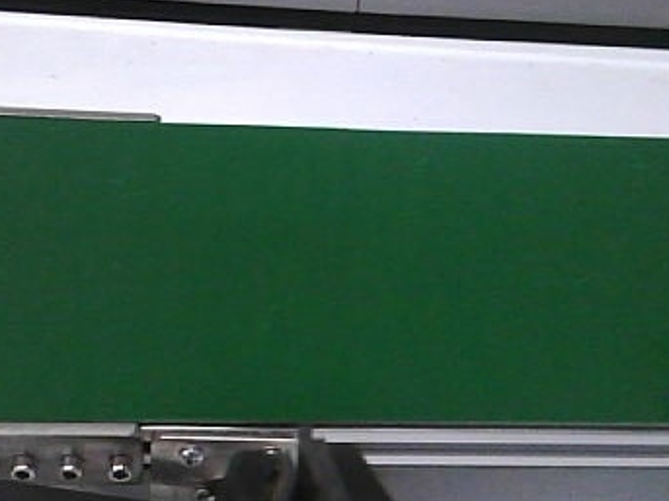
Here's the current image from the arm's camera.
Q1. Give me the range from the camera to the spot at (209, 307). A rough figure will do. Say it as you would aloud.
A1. thirty-two centimetres

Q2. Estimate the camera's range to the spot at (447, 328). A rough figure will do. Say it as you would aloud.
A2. thirty-three centimetres

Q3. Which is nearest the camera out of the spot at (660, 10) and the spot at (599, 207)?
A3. the spot at (599, 207)

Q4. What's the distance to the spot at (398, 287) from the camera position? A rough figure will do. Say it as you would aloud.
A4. thirty-four centimetres

